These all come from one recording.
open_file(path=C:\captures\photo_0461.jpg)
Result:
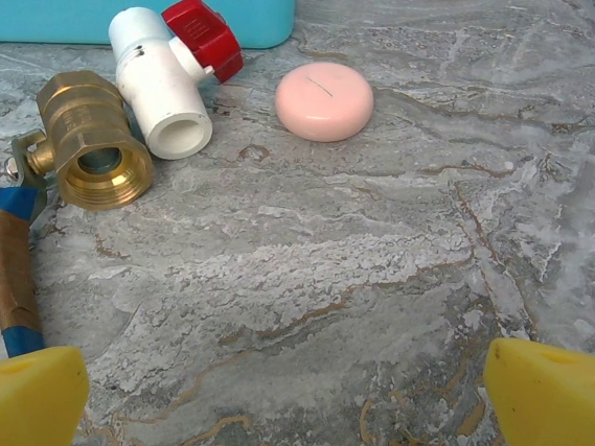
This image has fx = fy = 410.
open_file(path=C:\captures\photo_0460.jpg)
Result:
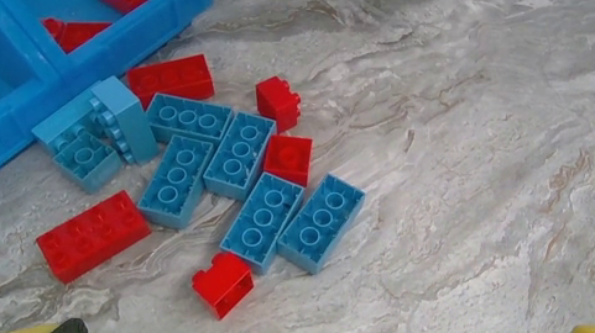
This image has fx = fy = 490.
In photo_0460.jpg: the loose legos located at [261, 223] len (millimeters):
63
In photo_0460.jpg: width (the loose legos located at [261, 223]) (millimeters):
33
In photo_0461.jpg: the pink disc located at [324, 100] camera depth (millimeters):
197
